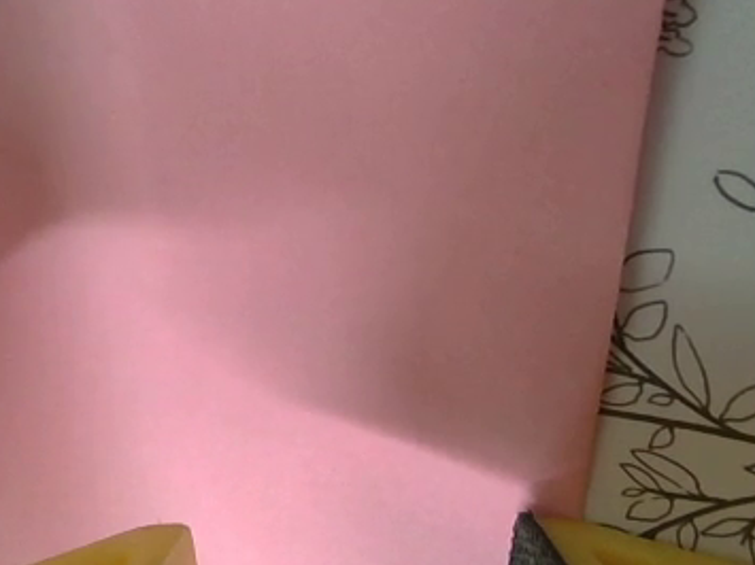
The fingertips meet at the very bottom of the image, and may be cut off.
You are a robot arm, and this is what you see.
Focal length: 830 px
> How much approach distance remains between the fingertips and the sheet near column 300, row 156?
17 mm
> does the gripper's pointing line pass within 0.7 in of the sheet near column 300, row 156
no
